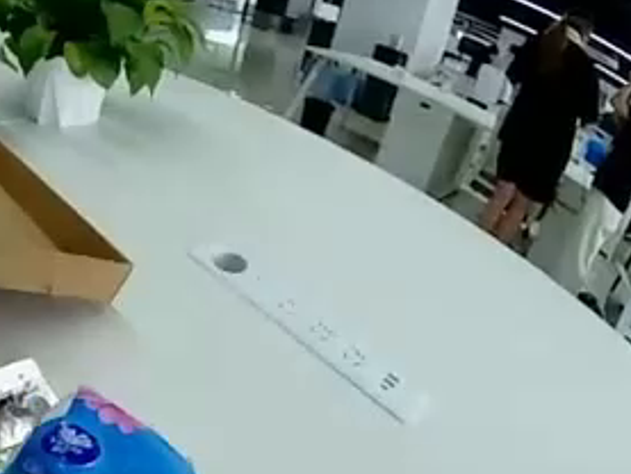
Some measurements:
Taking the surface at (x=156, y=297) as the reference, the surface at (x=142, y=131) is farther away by 37.6 centimetres.
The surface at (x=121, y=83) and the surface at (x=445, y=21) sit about 547.5 centimetres from each other.
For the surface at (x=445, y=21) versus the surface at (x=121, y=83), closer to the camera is the surface at (x=121, y=83).
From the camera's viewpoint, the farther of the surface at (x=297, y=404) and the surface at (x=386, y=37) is the surface at (x=386, y=37).
